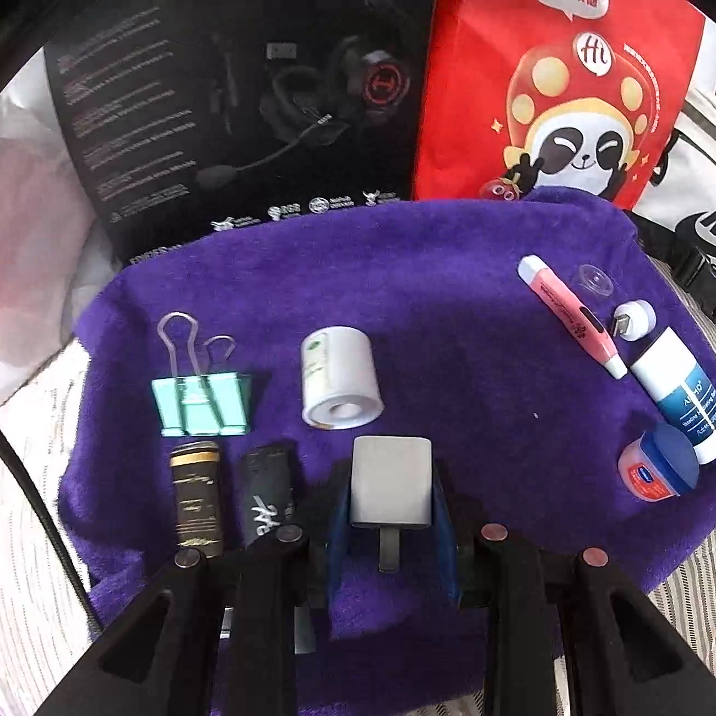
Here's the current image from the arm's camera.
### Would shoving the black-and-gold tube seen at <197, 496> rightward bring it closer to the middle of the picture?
Yes

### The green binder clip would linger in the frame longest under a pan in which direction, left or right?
Left

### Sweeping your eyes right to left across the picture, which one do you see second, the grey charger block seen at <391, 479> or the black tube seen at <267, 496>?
The black tube

